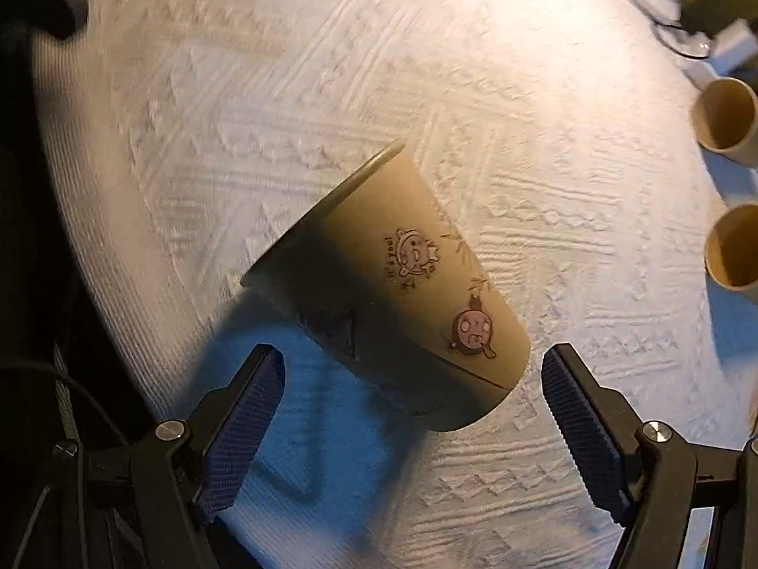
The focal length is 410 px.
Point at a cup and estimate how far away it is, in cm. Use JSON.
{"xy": [399, 294], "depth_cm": 11.0}
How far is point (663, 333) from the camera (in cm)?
22.5
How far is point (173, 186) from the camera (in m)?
0.155
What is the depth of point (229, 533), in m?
0.129
